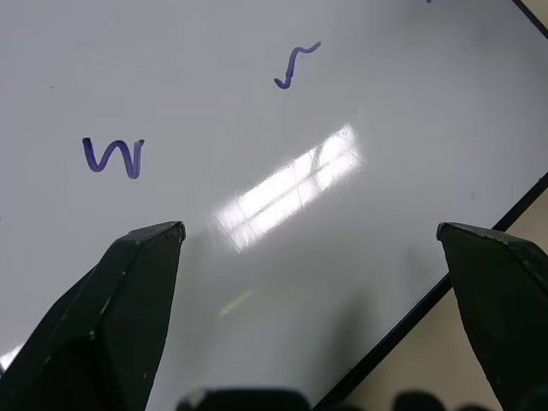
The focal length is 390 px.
From where the camera stands, is the wavy stroke at [292, 64] or the W-shaped squiggle at [117, 145] closer?

The W-shaped squiggle.

The spot at pixel [132, 236] — depth in mm? A rough figure will do.

84 mm.

I'd like the distance from the camera to the spot at pixel [259, 146]. (Unit: mm) A rough figure will do.

151 mm.

